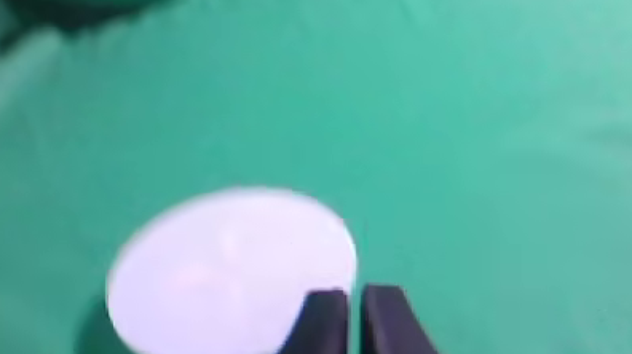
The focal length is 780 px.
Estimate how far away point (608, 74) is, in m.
0.453
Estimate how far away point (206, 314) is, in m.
0.357
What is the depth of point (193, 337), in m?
0.346
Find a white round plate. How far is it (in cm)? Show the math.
Pixel: (217, 271)
Endpoints: (136, 353), (316, 200)
Span in pixels = √((316 − 136)² + (353 − 200)²) = 236 px
Physical span ≈ 11.8 cm
Distance = focal length × physical span ÷ span in pixels = 780 × 11.8 ÷ 236 = 39.0 cm
